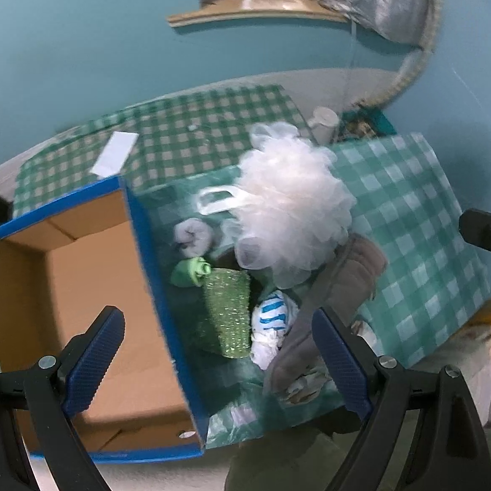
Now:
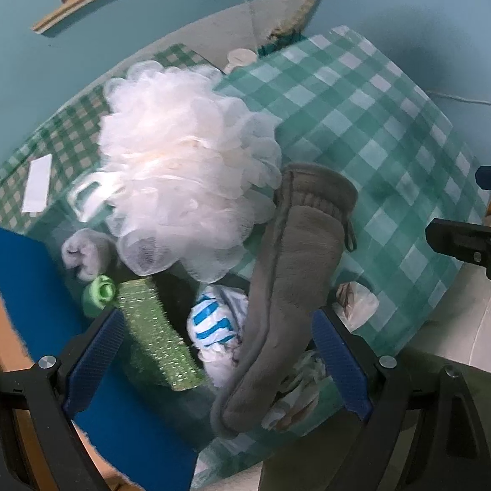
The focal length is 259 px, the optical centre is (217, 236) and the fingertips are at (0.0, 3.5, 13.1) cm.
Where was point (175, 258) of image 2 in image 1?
[268, 264]
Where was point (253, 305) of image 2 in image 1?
[303, 312]
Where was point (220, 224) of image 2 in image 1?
[304, 254]
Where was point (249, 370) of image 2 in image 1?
[288, 354]
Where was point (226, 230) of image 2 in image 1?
[305, 259]
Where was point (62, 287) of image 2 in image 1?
[154, 252]
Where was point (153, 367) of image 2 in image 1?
[211, 336]
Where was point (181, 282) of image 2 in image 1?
[254, 282]
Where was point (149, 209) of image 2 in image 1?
[269, 227]
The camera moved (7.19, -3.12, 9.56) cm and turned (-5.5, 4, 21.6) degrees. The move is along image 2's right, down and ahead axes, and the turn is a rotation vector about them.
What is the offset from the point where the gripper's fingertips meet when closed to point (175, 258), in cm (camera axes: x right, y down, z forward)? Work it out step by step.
Same point in image 1: (268, 264)
Lens distortion: small
With the camera's turn undone = (268, 264) rotated by (5.5, -4, -21.6) degrees = (252, 222)
Disparity in x = 252 − 175 = 77 px
Pixels from centre = 252 − 217 = 35 px
Depth = (focal length × move right − pixels from centre × move ahead) ÷ disparity = (259 × 7.19 − 35 × 9.56) ÷ 77 = (1862.21 − 334.6) ÷ 77 = 1527.61 ÷ 77 = 19.8 cm
Right of the camera = (x − centre x) × depth ÷ focal length = (175 − 217) × 19.8 ÷ 259 = -3.2 cm
Down from the camera = (y − centre y) × depth ÷ focal length = (258 − 236) × 19.8 ÷ 259 = 1.7 cm
Offset = (right, down, depth) − fingertips = (-3.2, 1.7, 19.8) − (0.0, 3.5, 13.1) = (-3.2, -1.8, 6.7) cm
Between the fingers? no
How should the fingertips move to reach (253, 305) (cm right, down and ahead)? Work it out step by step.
Same point in image 1: (303, 312)
Lens distortion: small
With the camera's turn undone = (303, 312) rotated by (5.5, -4, -21.6) degrees = (299, 253)
Disparity in y = 253 − 305 = -52 px
Pixels from centre = 253 − 236 = 17 px
Depth = (focal length × move down − pixels from centre × move ahead) ÷ disparity = (259 × (-3.12) − 17 × 9.56) ÷ (-52) = (-808.08 − 162.52) ÷ (-52) = -970.6 ÷ (-52) = 18.7 cm
Right of the camera ≈ 2.7 cm
Down from the camera ≈ 5.2 cm
Offset = (right, down, depth) − fingertips = (2.7, 5.2, 18.7) − (0.0, 3.5, 13.1) = (2.7, 1.7, 5.6) cm
Between the fingers? no
